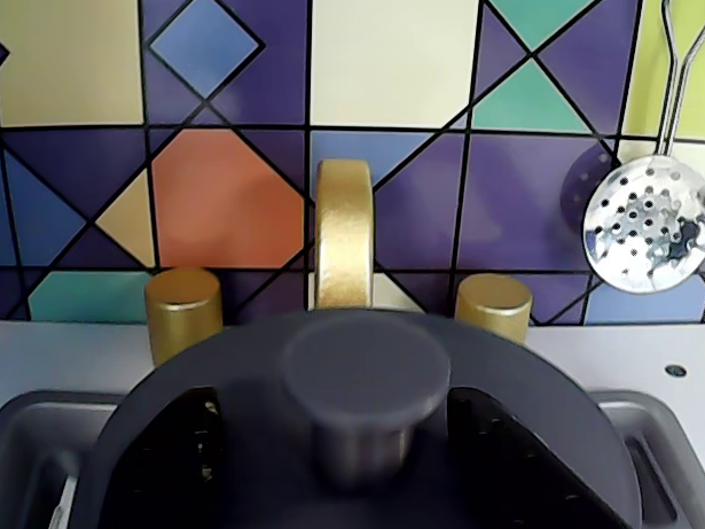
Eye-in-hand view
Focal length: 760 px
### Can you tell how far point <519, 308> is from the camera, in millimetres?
~260 millimetres.

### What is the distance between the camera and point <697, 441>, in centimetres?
~25.6 centimetres.

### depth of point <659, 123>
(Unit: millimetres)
~270 millimetres.

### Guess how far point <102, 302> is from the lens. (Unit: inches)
~11.8 inches.

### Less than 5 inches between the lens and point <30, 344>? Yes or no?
No.

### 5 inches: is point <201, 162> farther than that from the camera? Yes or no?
Yes.

